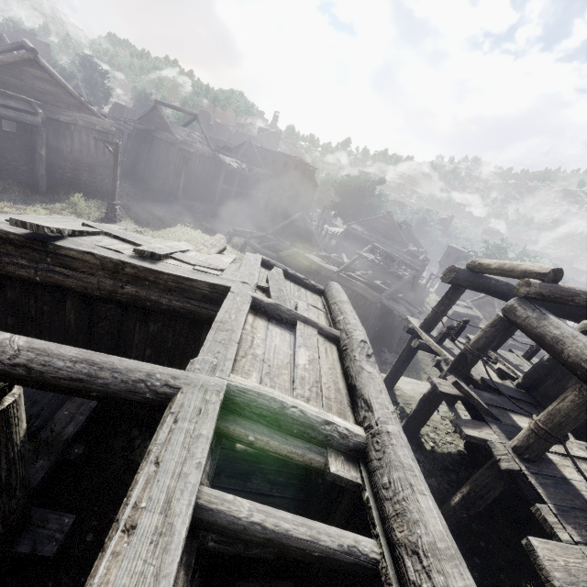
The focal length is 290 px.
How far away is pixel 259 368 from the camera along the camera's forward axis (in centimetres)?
365

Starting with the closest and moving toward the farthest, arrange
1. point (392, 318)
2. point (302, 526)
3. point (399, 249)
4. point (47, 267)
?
point (302, 526) → point (47, 267) → point (392, 318) → point (399, 249)

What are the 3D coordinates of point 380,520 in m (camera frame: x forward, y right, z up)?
(2.70, 0.80, -2.08)

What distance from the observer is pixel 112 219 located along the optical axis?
750 inches

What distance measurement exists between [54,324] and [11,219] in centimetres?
191

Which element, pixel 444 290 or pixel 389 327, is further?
pixel 444 290

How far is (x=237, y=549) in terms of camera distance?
4328 millimetres

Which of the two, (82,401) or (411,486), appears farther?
(82,401)

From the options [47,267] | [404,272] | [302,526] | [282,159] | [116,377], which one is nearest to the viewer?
[302,526]

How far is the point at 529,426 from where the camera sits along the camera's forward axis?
5.10m

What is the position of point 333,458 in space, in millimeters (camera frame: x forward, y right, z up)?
(3086, 419, -1731)

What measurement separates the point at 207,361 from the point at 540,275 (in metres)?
6.92

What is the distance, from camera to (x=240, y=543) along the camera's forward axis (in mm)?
4414

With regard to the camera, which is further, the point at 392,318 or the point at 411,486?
the point at 392,318

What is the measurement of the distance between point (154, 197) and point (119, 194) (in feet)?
21.2

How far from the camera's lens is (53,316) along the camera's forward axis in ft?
17.0

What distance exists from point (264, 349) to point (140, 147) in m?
39.8

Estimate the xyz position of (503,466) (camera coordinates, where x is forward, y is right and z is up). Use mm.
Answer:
(5020, 3584, -2957)

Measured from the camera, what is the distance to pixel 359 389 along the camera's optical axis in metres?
3.97

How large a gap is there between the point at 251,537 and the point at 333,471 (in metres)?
1.03

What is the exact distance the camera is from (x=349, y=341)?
492 centimetres

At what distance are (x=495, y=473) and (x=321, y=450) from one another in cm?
451

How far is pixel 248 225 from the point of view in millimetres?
38812
